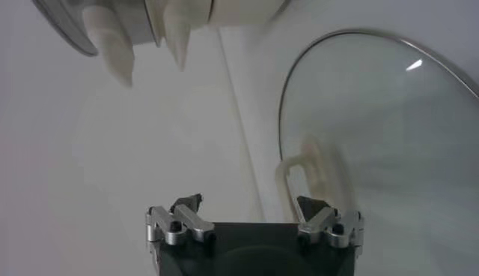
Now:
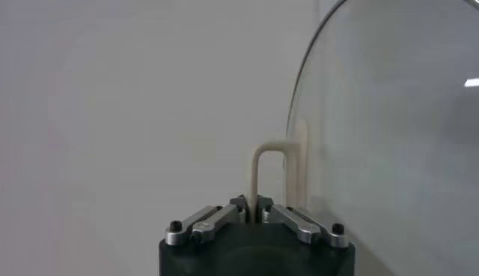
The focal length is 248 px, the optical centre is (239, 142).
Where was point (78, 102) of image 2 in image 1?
out of view
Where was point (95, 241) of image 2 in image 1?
out of view
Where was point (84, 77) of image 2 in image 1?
out of view
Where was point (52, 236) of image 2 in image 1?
out of view
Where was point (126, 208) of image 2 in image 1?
out of view
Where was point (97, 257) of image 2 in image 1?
out of view
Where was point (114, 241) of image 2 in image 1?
out of view
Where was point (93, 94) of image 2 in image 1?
out of view
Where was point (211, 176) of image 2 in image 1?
out of view
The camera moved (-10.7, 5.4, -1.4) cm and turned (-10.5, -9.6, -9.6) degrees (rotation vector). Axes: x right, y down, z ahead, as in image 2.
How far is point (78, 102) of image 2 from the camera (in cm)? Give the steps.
Match in image 1: out of view, so can't triangulate
Estimated depth ≈ 47.7 cm
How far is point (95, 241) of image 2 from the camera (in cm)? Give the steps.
Match in image 1: out of view, so can't triangulate
Estimated depth ≈ 47.6 cm
